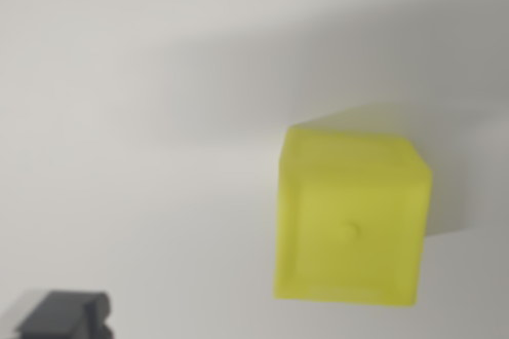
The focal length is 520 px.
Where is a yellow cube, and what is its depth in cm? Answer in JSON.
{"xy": [354, 196], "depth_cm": 18.6}
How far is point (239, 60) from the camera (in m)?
0.222
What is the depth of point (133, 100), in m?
0.227
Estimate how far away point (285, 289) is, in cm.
19.5
